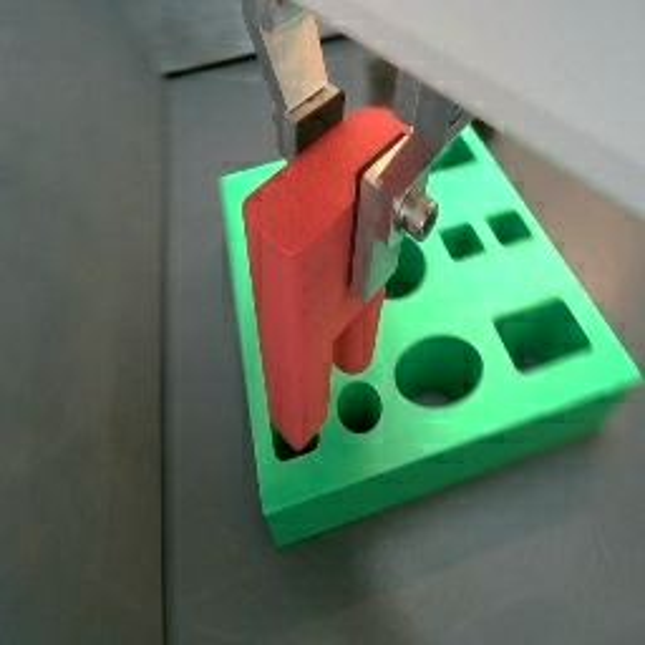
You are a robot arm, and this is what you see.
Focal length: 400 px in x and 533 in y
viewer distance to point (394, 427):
23cm
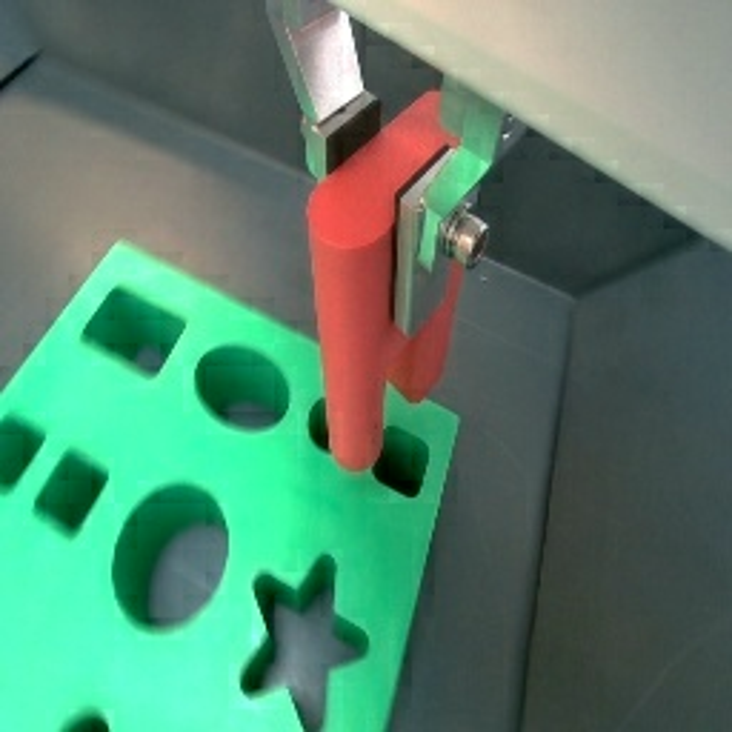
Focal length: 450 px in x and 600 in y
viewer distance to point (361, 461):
19cm
